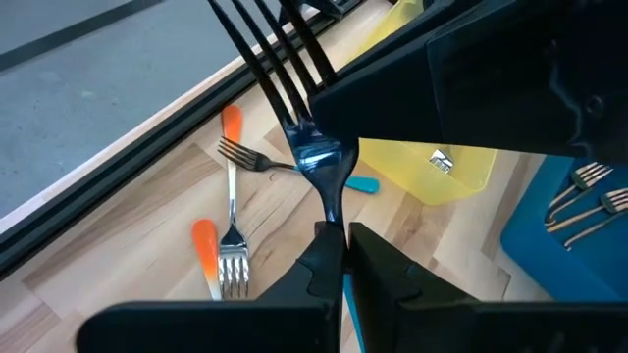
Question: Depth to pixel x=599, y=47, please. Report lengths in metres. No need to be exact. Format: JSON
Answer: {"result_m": 0.07}

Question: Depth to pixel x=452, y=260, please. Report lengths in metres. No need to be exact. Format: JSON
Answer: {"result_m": 0.34}

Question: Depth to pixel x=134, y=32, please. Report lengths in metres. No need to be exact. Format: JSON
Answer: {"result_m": 1.39}

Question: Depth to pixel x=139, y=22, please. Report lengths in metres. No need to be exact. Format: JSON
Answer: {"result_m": 1.43}

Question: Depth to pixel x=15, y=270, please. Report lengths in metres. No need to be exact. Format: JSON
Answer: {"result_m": 0.24}

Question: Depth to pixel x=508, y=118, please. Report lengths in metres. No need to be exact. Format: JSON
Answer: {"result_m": 0.09}

